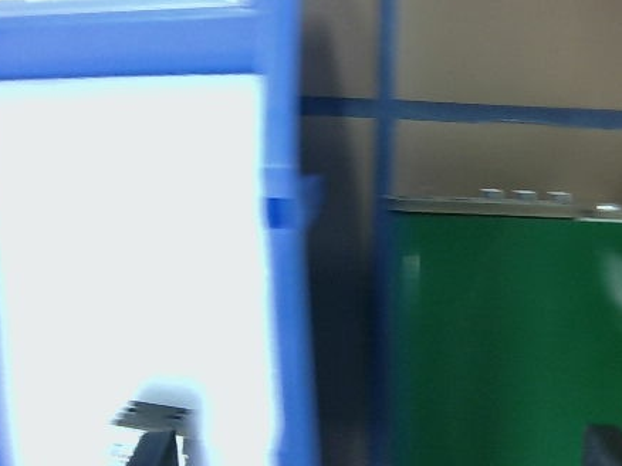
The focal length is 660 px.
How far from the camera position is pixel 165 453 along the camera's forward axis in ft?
0.450

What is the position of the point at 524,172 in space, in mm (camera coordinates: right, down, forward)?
(112, -32, 343)

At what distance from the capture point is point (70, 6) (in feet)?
0.939

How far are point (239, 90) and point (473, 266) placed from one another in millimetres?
139

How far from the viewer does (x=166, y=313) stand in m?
0.336

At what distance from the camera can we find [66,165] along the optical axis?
1.085ft

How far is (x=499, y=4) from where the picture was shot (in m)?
0.332

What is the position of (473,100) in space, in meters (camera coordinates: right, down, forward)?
(0.085, -0.069, 0.340)

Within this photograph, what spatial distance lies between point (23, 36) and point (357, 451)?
0.892 feet

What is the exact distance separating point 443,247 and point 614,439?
0.489ft

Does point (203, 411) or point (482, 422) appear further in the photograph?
point (203, 411)

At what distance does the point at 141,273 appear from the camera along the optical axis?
1.097ft

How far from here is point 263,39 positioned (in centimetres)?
25.6

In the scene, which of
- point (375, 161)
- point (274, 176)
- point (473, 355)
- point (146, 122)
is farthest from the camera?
point (375, 161)

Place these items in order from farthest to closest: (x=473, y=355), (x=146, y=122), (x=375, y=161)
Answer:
1. (x=375, y=161)
2. (x=146, y=122)
3. (x=473, y=355)

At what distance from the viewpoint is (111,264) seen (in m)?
0.335

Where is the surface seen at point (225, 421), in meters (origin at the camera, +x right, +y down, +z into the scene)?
(-0.044, 0.096, 0.341)

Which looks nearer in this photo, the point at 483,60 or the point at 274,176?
the point at 274,176

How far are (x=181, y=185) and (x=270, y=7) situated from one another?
0.336ft

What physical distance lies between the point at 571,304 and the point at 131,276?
0.685 ft

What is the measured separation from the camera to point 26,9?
0.941 feet

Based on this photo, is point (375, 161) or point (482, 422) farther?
point (375, 161)

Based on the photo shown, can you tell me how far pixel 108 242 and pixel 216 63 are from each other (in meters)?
0.105
